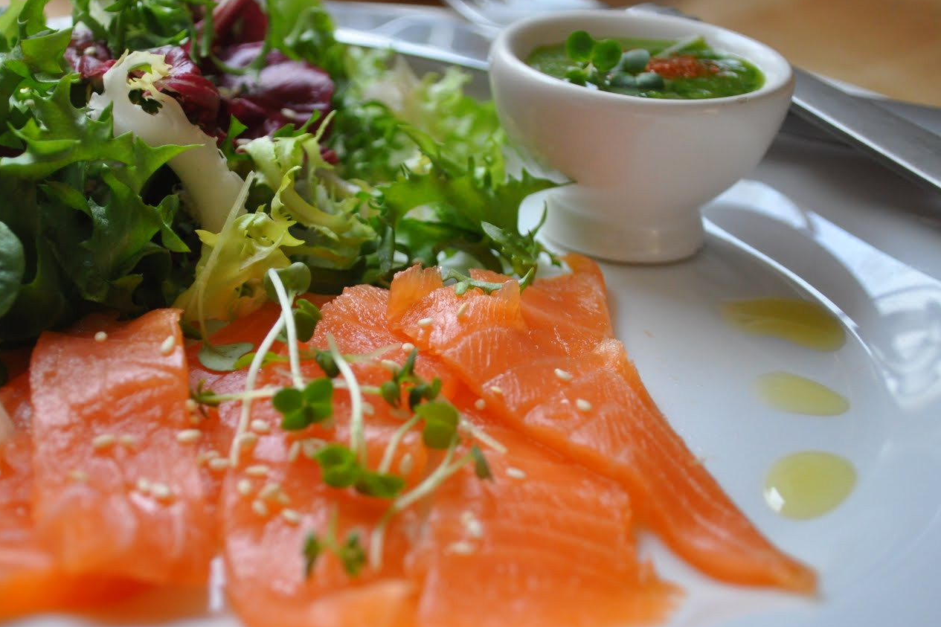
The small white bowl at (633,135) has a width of 5.8 cm.
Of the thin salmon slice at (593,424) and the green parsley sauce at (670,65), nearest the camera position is the thin salmon slice.
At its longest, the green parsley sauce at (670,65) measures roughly 5.2 cm.
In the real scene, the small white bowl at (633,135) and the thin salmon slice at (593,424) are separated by 8.2 cm, point to point.
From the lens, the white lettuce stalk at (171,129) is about 27.3 cm away.
